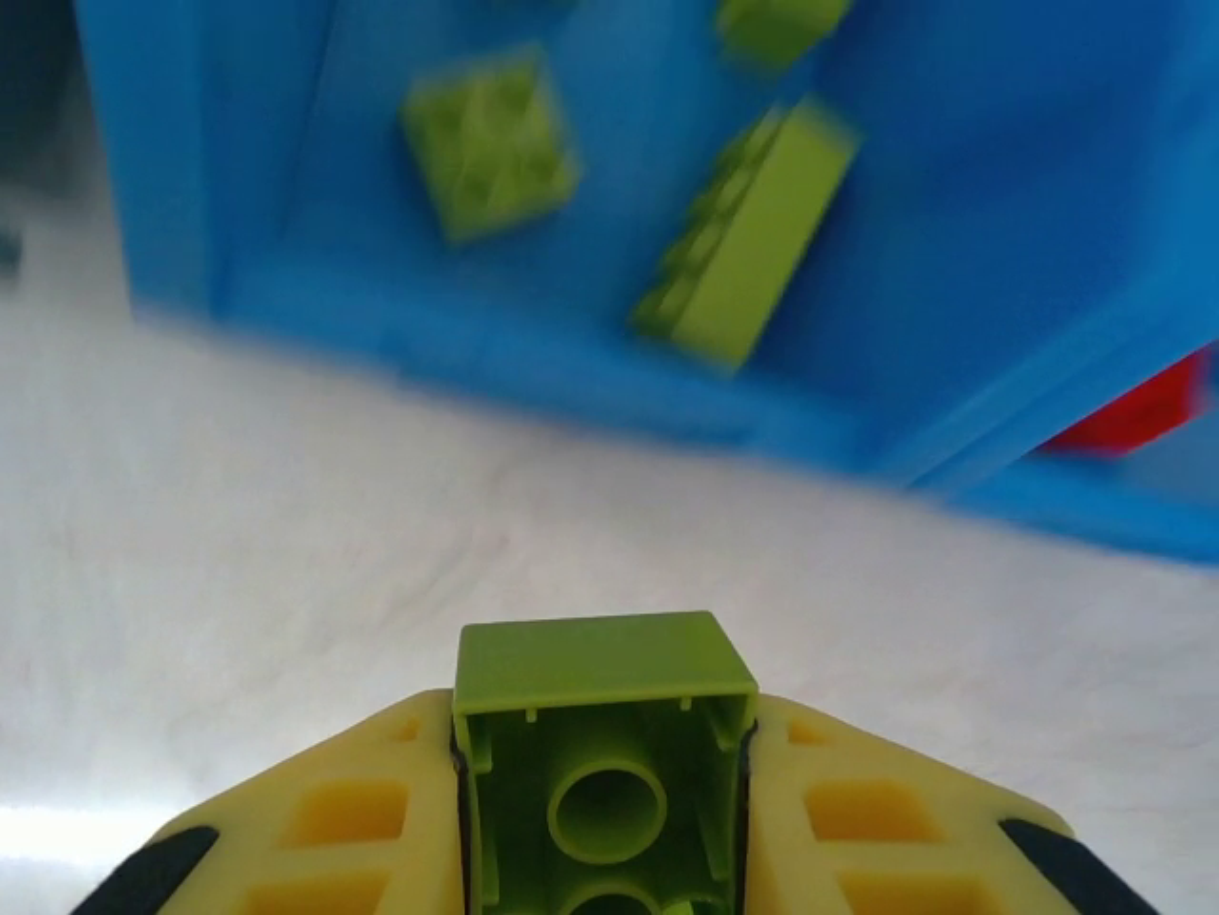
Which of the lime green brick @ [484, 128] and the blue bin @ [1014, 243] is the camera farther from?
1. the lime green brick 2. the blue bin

1

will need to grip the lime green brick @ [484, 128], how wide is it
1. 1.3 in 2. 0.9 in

1

